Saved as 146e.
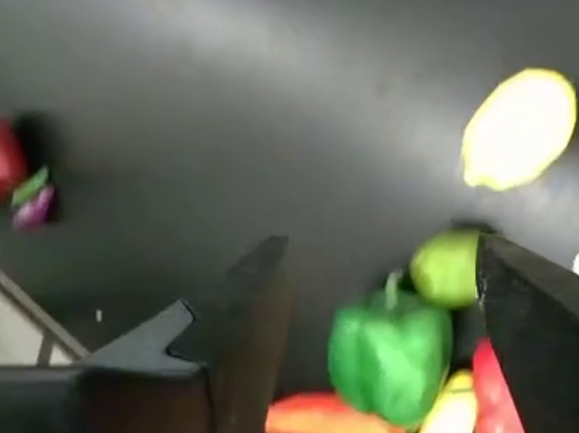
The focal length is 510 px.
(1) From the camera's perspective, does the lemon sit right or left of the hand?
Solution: right
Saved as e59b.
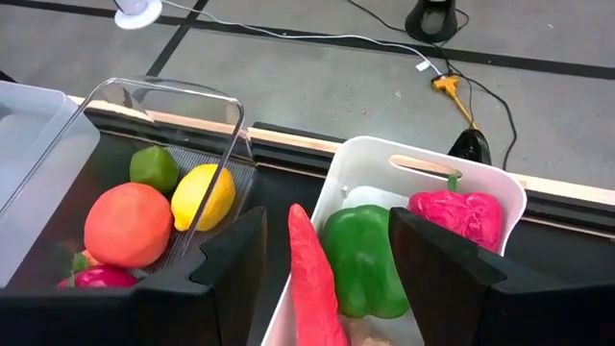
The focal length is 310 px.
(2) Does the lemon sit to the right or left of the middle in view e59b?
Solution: left
